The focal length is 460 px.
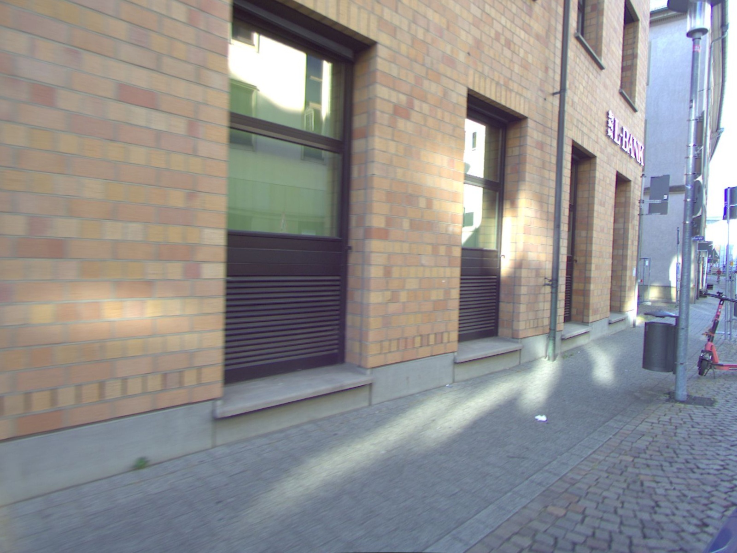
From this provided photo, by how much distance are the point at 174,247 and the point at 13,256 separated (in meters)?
0.88

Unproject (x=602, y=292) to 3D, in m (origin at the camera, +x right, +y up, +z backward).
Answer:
(4.84, -0.33, -9.20)

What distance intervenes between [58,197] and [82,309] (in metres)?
0.67

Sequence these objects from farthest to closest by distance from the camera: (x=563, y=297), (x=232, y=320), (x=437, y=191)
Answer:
(x=563, y=297) > (x=437, y=191) > (x=232, y=320)

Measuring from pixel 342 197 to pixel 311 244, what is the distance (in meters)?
0.62

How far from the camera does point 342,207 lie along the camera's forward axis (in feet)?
15.5

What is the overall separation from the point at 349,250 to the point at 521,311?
125 inches

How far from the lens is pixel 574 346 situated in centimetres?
793

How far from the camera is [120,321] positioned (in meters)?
3.10

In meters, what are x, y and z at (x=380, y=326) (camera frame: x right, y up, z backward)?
(0.13, -0.50, -4.71)

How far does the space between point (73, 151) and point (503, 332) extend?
574 centimetres

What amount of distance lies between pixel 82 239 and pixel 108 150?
1.86ft

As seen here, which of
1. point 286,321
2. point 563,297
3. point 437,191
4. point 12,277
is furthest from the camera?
point 563,297

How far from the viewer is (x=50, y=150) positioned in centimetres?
280

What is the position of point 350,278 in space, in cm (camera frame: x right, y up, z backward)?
(-18, -2, -481)

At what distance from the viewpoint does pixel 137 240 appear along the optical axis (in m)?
3.14

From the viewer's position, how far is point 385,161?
467 centimetres

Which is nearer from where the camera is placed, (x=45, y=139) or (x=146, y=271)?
(x=45, y=139)

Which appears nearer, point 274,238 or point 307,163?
point 274,238

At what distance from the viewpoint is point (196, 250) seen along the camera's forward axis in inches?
134

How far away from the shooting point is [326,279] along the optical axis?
4.67 m

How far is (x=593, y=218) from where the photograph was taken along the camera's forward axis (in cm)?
869
